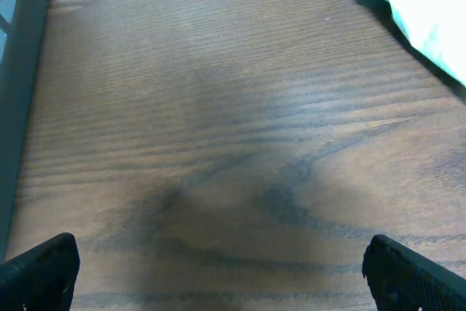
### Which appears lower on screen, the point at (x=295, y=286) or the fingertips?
the point at (x=295, y=286)

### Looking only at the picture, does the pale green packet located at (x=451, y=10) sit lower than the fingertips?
no

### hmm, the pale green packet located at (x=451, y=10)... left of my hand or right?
right

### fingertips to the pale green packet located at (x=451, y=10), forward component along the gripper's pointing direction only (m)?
0.127 m

